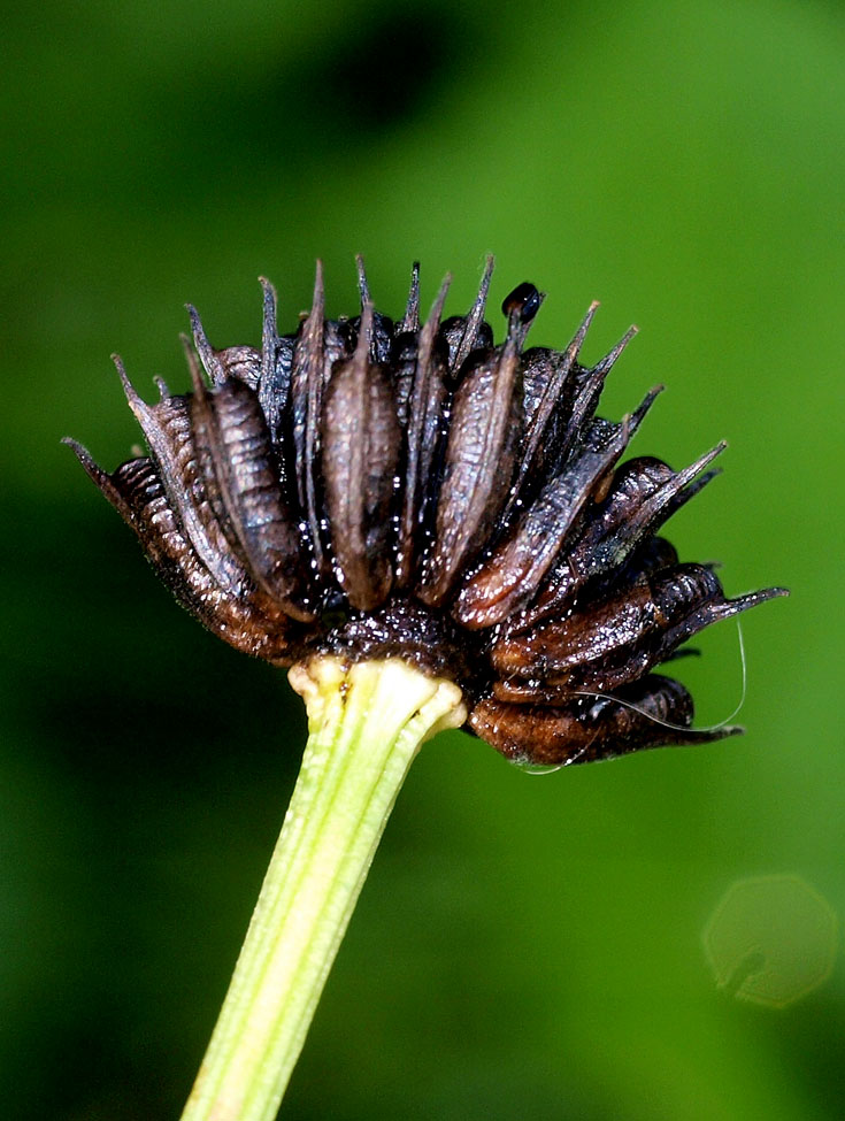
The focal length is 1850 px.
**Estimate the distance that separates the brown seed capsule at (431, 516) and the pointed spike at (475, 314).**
Approx. 0.6 cm.

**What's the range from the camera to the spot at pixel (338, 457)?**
Approx. 5.3 cm.

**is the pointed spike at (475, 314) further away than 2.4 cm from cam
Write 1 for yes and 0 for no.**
1

